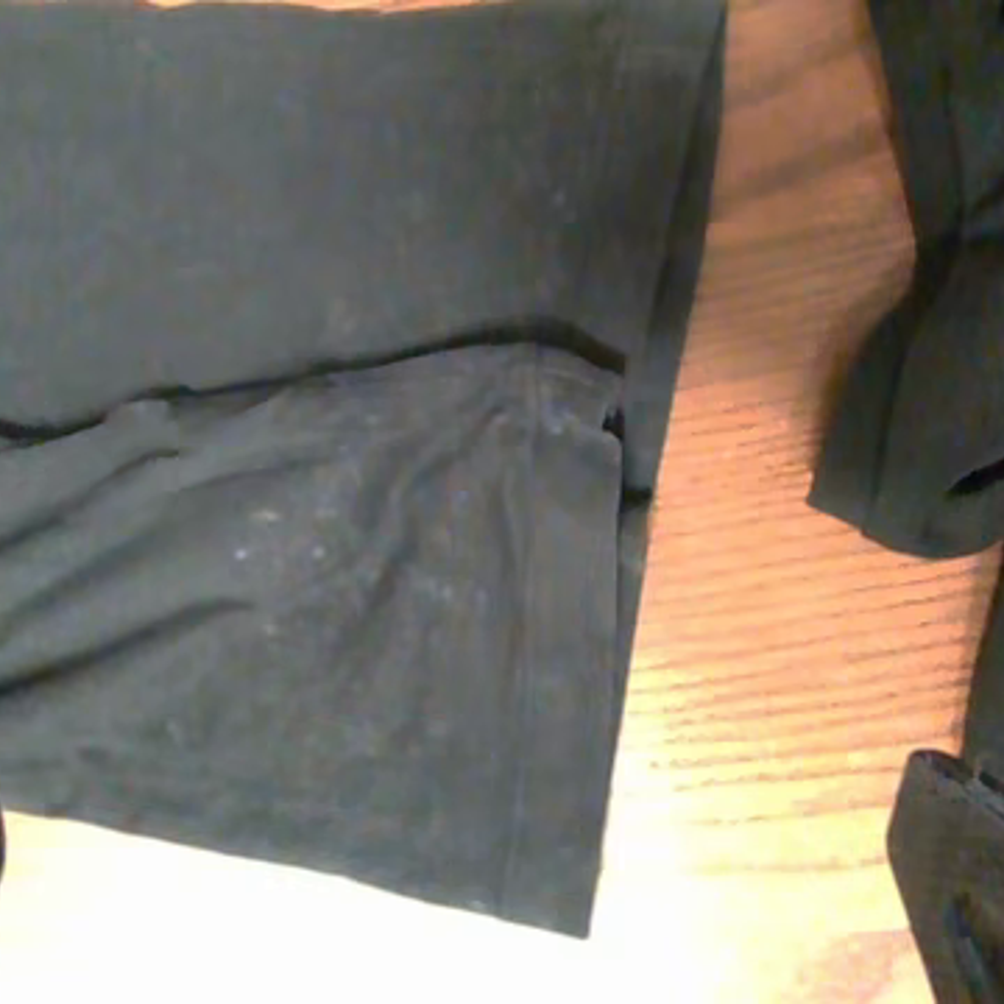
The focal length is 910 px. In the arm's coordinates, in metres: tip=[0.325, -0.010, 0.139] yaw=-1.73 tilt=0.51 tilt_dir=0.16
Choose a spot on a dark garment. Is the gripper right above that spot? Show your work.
Dark garment: at (121, 324)
Where the gripper would land: (537, 660)
Gap right in the image ≈ -0.123 m
Gap up in the image ≈ 0.095 m
Image right, in the arm's axes = (cos(yaw), sin(yaw)) = (cos(-1.73), sin(-1.73)) = (-0.159, -0.987)
Image up, in the arm's axes = (-sin(yaw), cos(yaw)) = (0.987, -0.159)
Move = gap right × image right + gap up × image up = -0.123 × (-0.159, -0.987) + 0.095 × (0.987, -0.159) = (0.113, 0.106) m
Goal = tip + move = (0.325, -0.010) + (0.113, 0.106) = (0.438, 0.096) m
Length of the move = √(0.113² + 0.106²) = 0.155 m
Lined up (within 0.02 m)? 0.155 ≥ 0.02, so no
